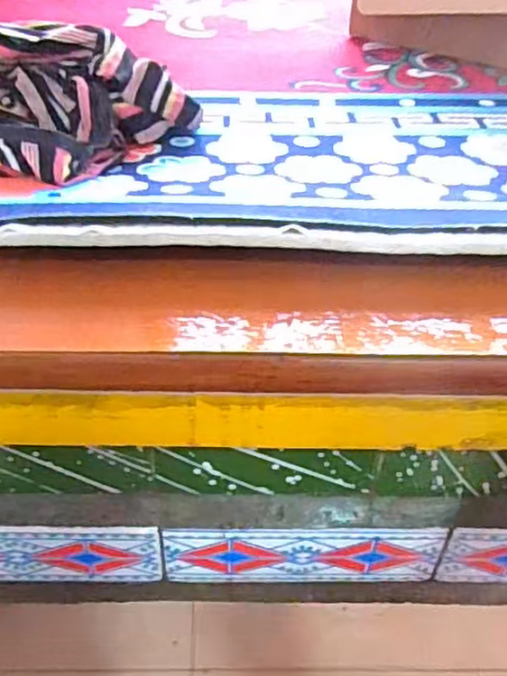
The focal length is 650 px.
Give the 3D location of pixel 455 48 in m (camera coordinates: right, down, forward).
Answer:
(0.212, -0.305, 0.710)

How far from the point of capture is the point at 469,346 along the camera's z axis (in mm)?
344

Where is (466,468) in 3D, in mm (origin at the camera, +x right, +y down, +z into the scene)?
(144, 89, 445)

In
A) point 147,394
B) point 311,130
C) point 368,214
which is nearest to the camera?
point 147,394

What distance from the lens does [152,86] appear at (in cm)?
51.2

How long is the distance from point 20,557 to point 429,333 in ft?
1.059

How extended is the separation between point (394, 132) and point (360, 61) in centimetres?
19.4

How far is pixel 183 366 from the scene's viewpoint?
0.341m

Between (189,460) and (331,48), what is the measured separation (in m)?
0.535

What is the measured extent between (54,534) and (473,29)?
626 mm

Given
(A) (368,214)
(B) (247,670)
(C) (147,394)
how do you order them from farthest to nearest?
(B) (247,670) → (A) (368,214) → (C) (147,394)

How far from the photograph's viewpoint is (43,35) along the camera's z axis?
0.498m

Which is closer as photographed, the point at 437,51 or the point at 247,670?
the point at 437,51

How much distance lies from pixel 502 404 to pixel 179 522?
8.80 inches

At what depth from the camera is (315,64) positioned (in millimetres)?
710

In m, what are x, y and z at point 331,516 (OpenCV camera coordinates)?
(0.054, 0.124, 0.449)

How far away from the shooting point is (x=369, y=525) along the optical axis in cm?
44.9

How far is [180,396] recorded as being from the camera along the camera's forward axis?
0.355m

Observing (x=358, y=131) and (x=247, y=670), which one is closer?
(x=358, y=131)

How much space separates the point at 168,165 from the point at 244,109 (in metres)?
0.139

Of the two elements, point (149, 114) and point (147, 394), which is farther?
point (149, 114)

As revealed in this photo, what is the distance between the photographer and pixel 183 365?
0.341 m

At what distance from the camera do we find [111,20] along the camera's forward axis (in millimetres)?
808
